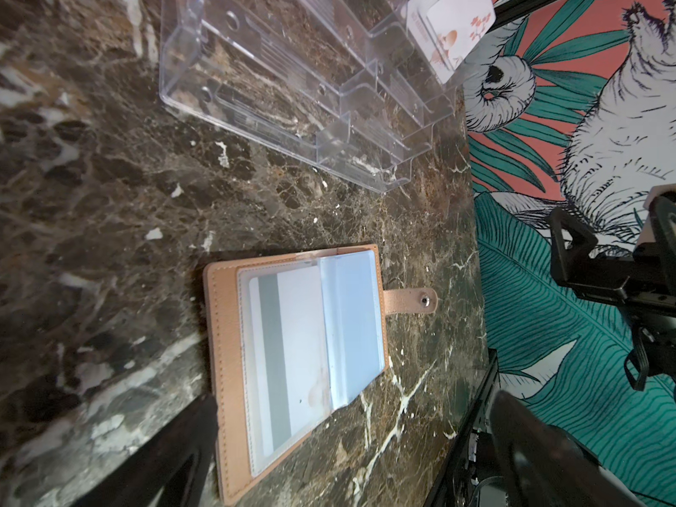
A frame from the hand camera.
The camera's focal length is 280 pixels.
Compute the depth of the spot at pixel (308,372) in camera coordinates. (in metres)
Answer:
0.176
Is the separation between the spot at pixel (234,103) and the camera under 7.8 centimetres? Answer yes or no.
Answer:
no
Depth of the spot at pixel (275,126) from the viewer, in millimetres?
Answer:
175
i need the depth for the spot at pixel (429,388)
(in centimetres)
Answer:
34.5
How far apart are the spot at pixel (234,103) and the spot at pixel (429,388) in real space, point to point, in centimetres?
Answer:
34.1
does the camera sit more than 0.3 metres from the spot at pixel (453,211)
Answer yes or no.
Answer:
yes
